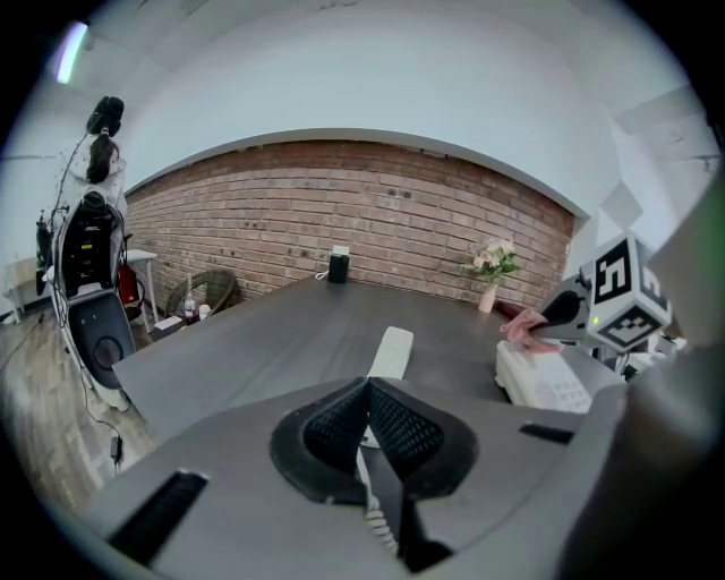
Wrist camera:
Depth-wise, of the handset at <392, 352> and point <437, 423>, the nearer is point <437, 423>.
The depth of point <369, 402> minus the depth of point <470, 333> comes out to -32.7 cm.
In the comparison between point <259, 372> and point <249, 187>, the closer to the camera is point <259, 372>.
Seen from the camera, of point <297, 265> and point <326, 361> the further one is point <297, 265>.
